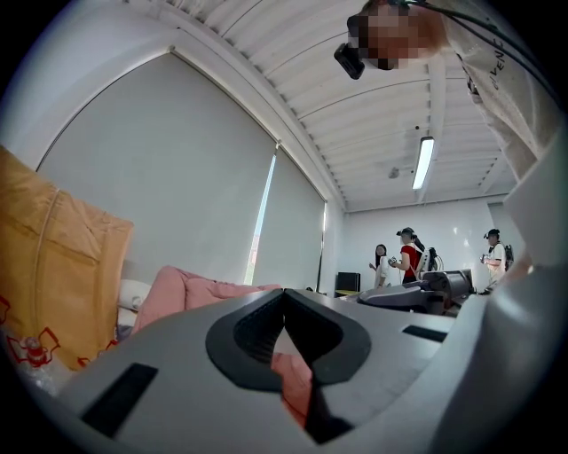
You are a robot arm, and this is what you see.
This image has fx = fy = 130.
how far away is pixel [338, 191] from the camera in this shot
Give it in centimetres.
286.2cm

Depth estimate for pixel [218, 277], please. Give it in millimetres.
905mm

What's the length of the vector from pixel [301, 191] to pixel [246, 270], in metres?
1.445m

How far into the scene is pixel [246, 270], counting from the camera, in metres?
1.107m

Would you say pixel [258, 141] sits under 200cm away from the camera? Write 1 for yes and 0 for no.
1

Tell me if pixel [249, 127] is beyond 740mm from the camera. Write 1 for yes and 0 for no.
1

